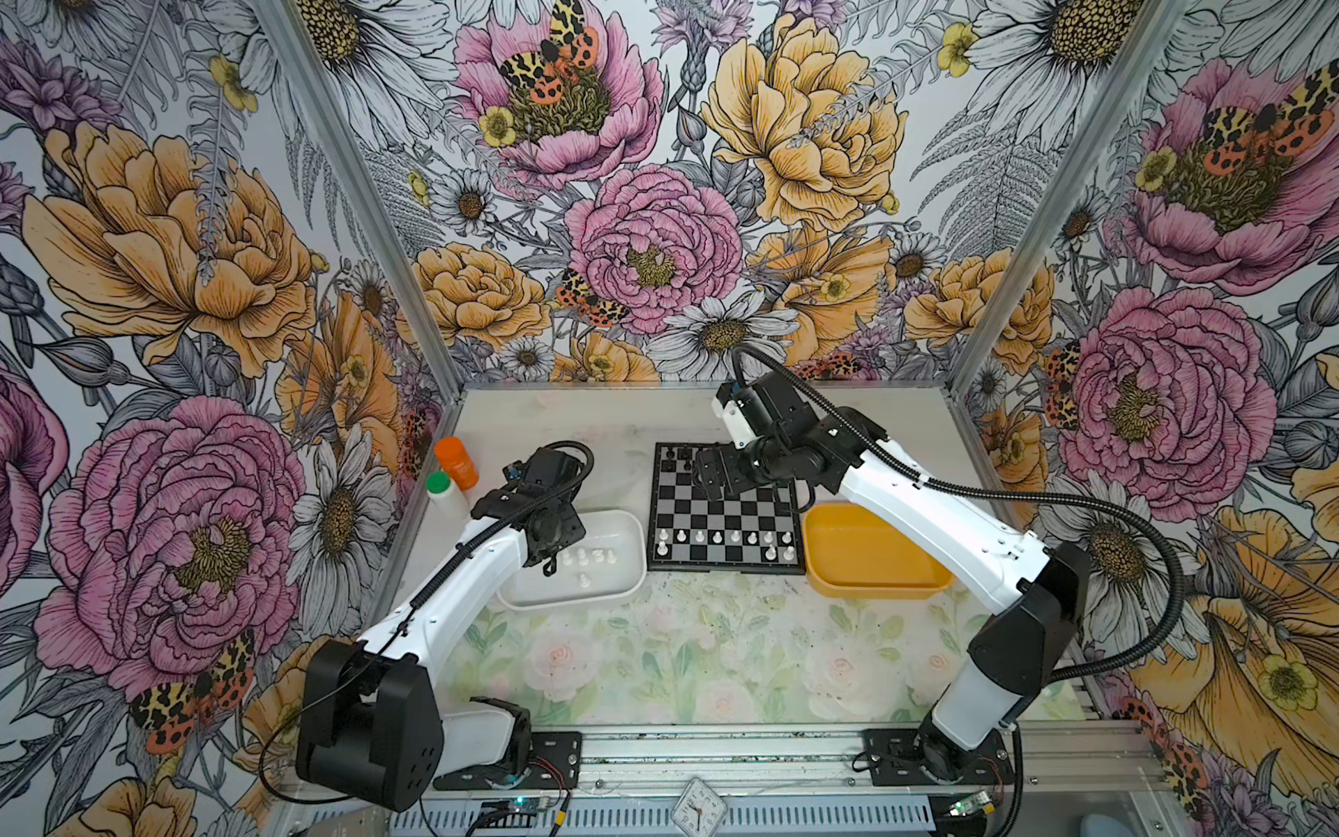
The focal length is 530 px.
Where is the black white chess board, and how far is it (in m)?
(756, 531), 0.964 m
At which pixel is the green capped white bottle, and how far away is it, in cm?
(448, 501), 95.3 cm
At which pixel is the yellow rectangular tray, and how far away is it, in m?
(835, 547), 0.991 m
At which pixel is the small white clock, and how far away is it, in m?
(698, 811), 0.695 m
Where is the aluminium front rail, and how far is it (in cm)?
(1102, 753), 76.6 cm
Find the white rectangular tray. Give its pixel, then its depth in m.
(609, 563), 0.941 m
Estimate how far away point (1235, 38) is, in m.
0.656
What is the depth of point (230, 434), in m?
0.661
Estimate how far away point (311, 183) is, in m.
0.817
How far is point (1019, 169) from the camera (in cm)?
91.9
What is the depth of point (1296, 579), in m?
0.590
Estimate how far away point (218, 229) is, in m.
0.646
